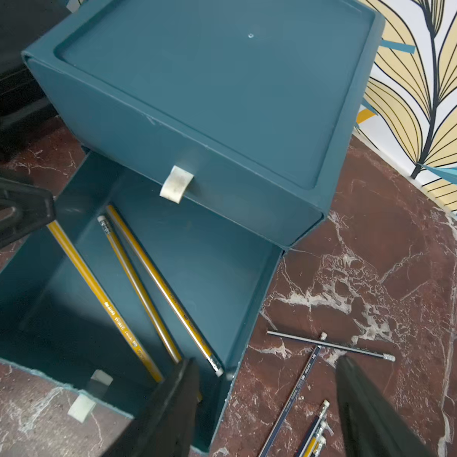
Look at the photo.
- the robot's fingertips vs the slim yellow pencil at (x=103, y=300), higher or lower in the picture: lower
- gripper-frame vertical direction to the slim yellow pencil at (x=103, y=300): down
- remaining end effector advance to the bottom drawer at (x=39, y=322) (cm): 10.0
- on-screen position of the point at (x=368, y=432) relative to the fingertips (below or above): below
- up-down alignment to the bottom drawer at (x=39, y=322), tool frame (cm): 8.3 down
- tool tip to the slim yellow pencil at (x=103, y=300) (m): 0.192
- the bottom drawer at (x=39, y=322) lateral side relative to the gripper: left
